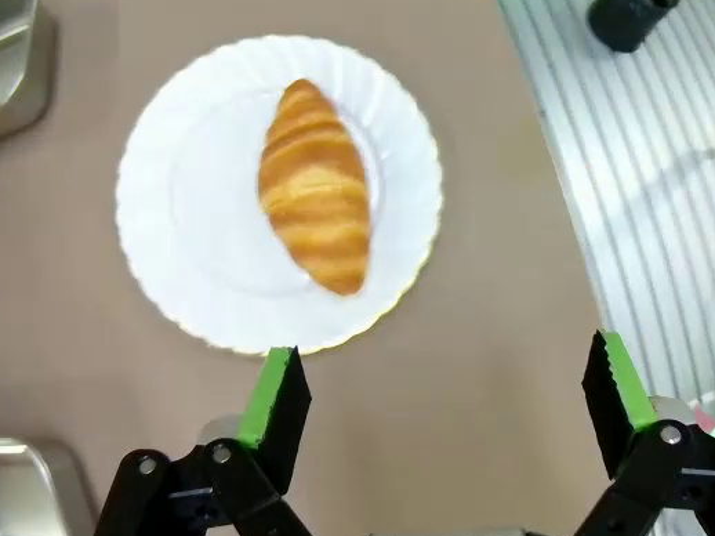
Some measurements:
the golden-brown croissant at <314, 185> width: 3 inches
